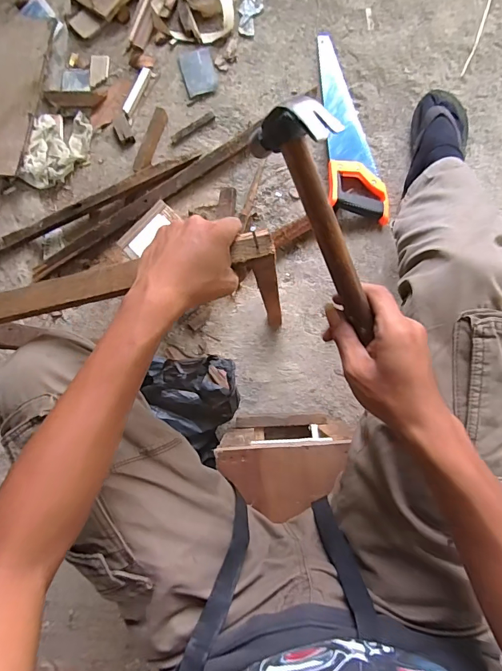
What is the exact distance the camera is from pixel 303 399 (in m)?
0.76

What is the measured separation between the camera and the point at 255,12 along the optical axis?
841 mm

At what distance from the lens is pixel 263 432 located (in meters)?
0.74

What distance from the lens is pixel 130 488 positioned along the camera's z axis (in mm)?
408

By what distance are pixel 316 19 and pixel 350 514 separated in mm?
973

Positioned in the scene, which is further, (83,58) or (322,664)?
(83,58)

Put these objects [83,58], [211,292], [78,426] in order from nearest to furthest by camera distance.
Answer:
[78,426] < [211,292] < [83,58]

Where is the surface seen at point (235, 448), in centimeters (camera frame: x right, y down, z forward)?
(-2.3, 16.1, 55.9)

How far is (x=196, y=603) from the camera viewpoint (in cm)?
40.6

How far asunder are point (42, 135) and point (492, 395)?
0.96m

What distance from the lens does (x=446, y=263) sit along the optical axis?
1.304 ft

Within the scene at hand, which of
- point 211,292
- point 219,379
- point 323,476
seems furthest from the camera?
point 219,379

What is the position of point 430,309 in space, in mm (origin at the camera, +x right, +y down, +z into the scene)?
(179, -26, 392)

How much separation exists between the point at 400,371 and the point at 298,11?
90.9cm

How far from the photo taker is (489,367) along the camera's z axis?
363mm

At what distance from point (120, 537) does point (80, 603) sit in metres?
0.55

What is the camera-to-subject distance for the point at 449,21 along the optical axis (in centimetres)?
80.2

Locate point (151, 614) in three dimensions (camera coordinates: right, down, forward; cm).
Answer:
(-9.9, 27.4, 38.9)

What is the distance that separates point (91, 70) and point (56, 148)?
209 millimetres

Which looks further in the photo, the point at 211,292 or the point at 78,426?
the point at 211,292

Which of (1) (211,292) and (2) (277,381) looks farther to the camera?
(2) (277,381)

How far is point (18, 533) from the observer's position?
0.28m

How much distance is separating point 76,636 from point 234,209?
35.39 inches
